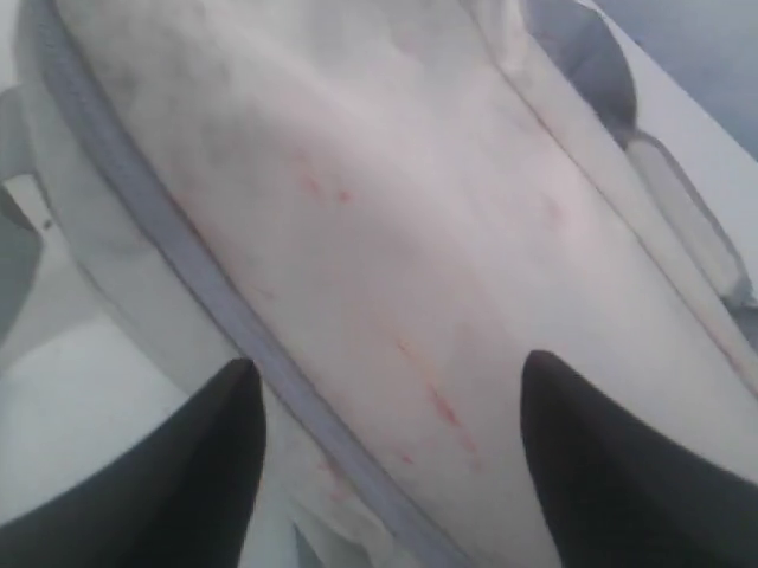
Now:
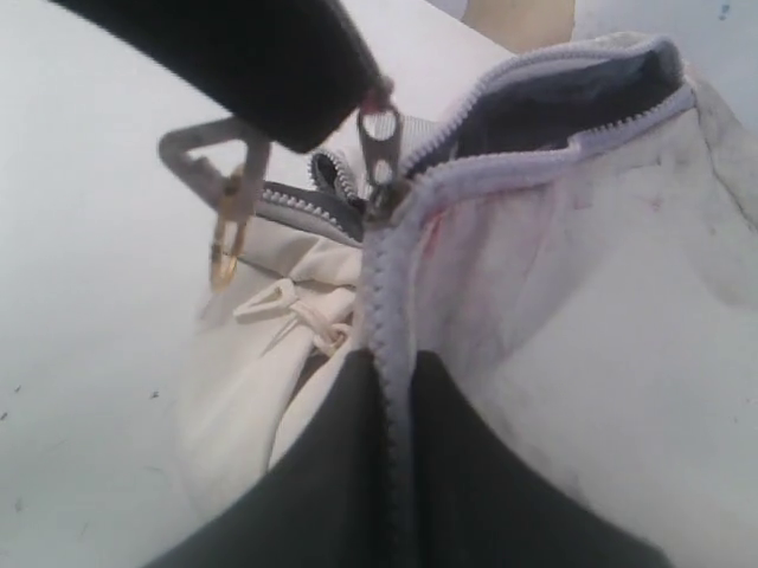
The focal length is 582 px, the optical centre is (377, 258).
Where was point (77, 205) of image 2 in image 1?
out of view
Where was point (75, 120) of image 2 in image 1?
out of view
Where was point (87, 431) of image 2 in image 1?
out of view
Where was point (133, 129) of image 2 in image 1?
out of view
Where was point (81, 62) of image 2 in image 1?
out of view
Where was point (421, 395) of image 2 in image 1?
on the gripper
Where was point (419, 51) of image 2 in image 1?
out of view
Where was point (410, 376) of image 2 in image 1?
on the gripper
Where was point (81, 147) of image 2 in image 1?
out of view
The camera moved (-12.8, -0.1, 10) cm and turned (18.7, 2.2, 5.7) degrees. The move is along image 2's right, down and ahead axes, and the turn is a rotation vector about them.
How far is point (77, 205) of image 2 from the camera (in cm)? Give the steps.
Same point in image 1: out of view, so can't triangulate
Estimated depth ≈ 28.9 cm
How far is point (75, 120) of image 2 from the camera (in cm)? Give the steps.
Same point in image 1: out of view, so can't triangulate
Estimated depth ≈ 33.4 cm
